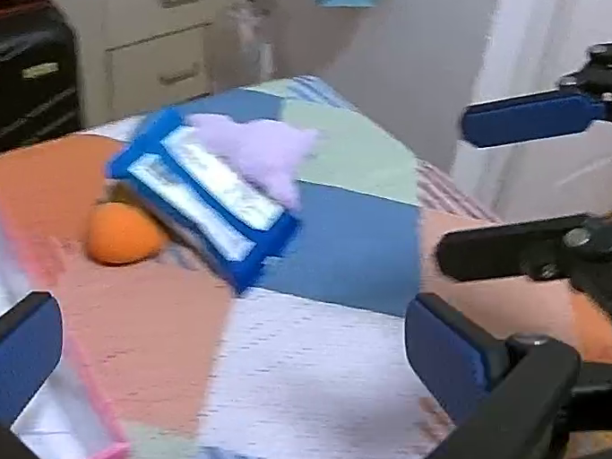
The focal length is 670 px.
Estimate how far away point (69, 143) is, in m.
0.551
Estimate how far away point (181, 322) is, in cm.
41.1
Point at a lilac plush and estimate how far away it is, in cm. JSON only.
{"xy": [264, 151], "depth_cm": 50.2}
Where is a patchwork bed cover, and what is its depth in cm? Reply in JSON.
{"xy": [309, 294], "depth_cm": 43.5}
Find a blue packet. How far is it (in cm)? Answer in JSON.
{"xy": [211, 204], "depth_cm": 45.1}
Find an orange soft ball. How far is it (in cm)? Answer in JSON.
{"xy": [123, 233], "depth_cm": 43.2}
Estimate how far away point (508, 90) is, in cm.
102.2
